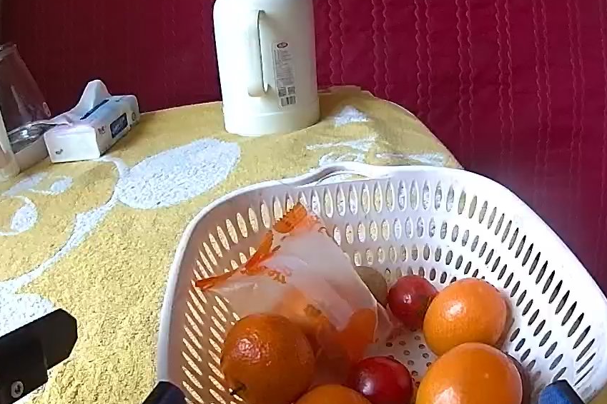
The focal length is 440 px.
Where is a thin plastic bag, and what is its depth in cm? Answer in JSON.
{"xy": [297, 274], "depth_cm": 19.4}
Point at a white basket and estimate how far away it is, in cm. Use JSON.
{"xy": [444, 225], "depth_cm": 25.4}
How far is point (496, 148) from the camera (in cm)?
102.2
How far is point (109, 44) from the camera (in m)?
0.90
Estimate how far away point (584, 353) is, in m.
0.15
